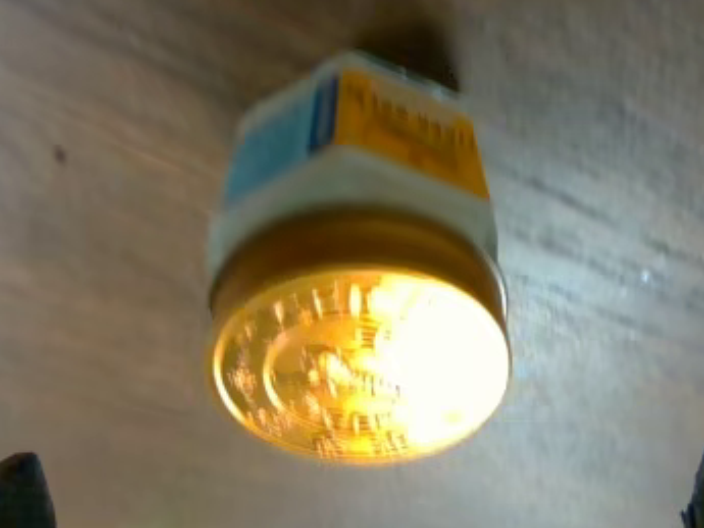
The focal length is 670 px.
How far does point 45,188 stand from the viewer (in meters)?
0.129

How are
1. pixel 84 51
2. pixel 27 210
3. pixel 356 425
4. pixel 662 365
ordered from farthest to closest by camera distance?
pixel 662 365, pixel 27 210, pixel 84 51, pixel 356 425

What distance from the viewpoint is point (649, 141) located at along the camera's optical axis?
0.389 ft

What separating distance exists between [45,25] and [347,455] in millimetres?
82

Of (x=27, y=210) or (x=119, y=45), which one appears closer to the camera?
(x=119, y=45)

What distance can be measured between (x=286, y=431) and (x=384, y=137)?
4.2 cm

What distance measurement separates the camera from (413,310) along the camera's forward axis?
3.02 inches

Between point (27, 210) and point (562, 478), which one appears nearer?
point (27, 210)

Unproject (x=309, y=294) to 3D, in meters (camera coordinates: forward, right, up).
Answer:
(0.076, -0.005, -0.003)

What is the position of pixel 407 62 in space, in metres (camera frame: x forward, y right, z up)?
(0.110, 0.009, 0.034)

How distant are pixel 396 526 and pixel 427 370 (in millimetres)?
153

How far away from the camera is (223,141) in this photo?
0.397 ft

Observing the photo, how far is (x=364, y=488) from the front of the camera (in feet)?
0.659

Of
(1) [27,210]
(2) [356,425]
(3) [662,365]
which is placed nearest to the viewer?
(2) [356,425]

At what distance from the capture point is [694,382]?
0.540 feet

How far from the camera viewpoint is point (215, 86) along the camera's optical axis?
11.4 centimetres

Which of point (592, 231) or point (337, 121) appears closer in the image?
point (337, 121)

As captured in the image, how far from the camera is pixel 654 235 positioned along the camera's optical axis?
133 millimetres

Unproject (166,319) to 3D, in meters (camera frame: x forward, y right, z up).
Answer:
(0.152, -0.042, -0.012)

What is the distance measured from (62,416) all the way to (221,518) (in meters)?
0.065

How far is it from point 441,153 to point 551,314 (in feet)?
0.233

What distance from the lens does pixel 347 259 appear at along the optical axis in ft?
0.245

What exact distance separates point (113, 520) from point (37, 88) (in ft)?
0.503
